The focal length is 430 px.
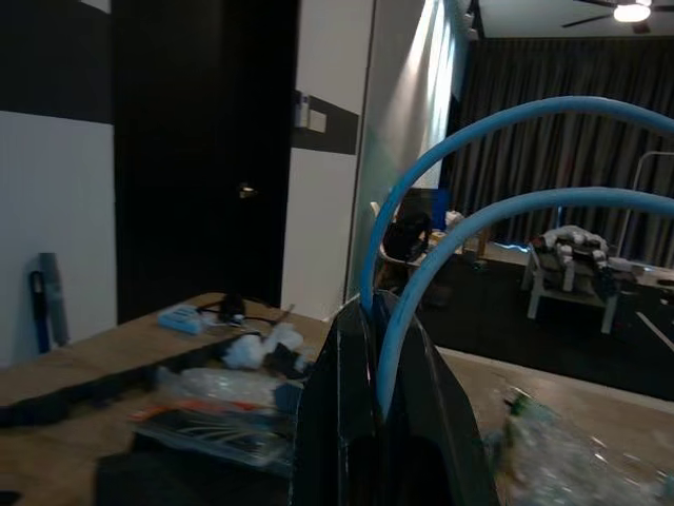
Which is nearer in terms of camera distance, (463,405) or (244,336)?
(463,405)

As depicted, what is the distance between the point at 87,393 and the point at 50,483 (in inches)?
4.78

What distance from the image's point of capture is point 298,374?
503 mm

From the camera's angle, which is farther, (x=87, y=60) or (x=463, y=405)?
(x=87, y=60)

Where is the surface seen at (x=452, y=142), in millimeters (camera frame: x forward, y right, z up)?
(88, 24, 21)

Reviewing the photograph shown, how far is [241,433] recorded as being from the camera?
31.3 cm

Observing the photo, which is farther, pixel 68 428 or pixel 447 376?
pixel 68 428

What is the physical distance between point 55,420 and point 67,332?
564mm

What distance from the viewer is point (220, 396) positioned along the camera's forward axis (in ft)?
1.575

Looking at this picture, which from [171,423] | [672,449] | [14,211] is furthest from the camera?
[14,211]

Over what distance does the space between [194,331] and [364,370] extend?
62.8cm

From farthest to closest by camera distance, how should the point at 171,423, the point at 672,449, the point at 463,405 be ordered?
the point at 672,449 > the point at 171,423 > the point at 463,405

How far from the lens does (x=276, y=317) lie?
75.1 centimetres

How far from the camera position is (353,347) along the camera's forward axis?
0.261 feet

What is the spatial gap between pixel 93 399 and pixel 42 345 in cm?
54.7

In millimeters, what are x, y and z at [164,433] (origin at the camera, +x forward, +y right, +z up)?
(312, -127, -139)

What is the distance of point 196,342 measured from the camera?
0.625m

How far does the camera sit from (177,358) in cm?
52.3

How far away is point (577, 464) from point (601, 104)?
406 millimetres

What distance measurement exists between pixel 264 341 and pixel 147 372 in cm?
16.2

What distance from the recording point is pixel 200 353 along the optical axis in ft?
1.818

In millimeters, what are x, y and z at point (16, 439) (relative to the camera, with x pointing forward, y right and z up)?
(387, -292, -177)

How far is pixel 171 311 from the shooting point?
691mm
